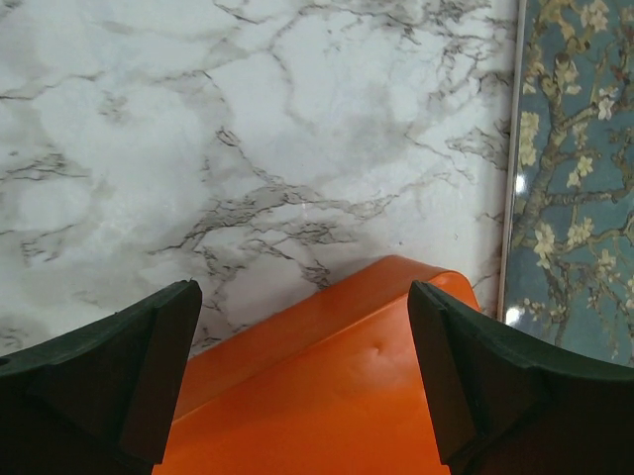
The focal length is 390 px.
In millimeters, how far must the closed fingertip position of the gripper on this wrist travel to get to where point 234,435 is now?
80

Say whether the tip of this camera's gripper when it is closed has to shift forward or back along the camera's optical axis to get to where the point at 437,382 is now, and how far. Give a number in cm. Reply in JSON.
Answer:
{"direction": "back", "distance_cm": 3.3}

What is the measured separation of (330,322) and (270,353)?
33 mm

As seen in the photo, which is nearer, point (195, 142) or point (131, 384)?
point (131, 384)

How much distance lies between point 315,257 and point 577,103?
22.5 cm

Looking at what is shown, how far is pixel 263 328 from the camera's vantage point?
0.754ft

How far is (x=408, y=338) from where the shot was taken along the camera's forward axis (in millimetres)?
192

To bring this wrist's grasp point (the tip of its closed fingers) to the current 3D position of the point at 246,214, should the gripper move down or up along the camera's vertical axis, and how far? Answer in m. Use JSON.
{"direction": "up", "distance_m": 0.035}

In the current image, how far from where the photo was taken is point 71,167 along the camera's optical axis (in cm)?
20.4

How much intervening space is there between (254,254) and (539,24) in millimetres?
253

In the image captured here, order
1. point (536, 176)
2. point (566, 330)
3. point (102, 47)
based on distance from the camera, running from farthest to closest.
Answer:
point (566, 330), point (536, 176), point (102, 47)

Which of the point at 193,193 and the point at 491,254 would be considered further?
the point at 491,254

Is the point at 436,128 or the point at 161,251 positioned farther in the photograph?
the point at 436,128

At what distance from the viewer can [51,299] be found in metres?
0.208

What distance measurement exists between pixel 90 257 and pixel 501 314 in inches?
10.78

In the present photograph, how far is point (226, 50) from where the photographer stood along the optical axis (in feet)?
0.716

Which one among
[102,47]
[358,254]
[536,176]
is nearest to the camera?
[102,47]

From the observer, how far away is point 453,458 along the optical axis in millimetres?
103

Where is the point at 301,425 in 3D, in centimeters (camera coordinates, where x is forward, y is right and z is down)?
(18.2, -0.9, 8.6)

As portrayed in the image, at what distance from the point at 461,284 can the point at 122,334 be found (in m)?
0.162

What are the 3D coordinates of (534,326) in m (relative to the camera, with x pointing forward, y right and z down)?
(0.296, 0.164, 0.064)

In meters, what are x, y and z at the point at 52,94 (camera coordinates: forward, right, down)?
(0.198, -0.138, -0.076)

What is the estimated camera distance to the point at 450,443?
0.346 ft

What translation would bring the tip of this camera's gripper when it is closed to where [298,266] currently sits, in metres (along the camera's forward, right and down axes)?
(0.095, -0.007, -0.003)

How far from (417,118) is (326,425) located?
19.3cm

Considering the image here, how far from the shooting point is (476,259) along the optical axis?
280 mm

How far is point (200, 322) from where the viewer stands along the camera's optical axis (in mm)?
231
